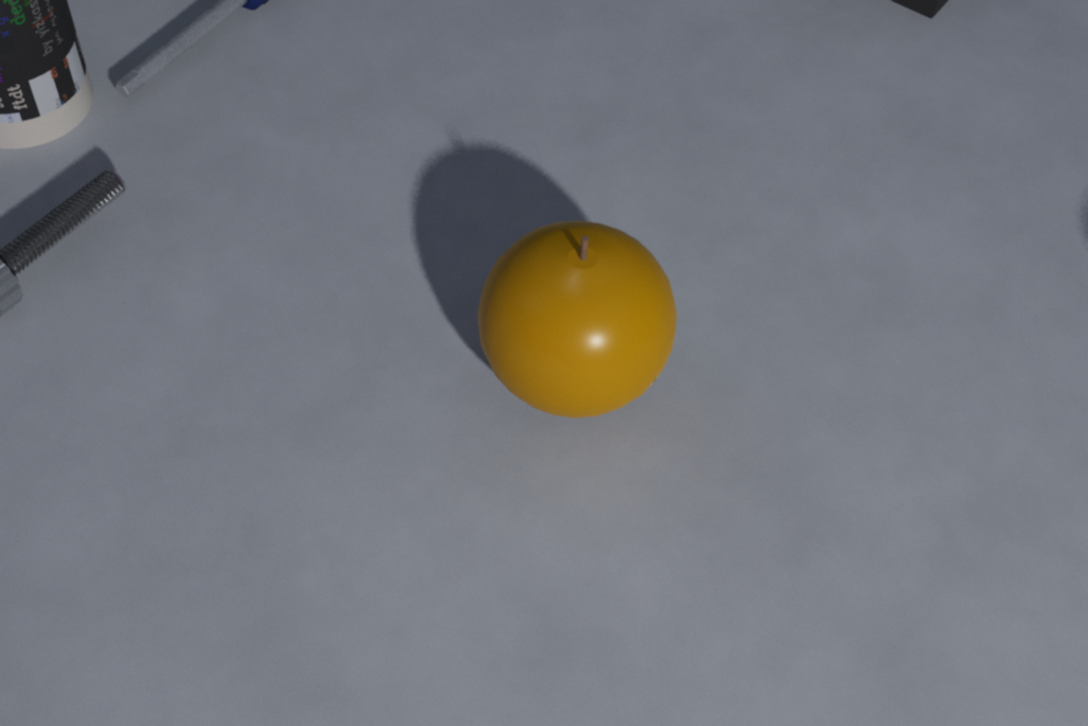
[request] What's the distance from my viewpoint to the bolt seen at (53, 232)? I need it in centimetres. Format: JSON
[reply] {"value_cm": 53.5}
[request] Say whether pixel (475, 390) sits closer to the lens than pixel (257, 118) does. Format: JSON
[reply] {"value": true}
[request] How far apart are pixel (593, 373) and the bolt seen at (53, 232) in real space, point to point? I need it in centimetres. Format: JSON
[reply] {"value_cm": 22.9}
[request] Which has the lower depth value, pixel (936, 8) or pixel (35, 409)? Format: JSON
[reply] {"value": "pixel (35, 409)"}
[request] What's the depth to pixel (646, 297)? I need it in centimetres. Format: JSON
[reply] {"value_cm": 47.1}
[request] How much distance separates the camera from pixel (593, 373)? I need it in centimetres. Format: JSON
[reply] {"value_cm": 46.8}
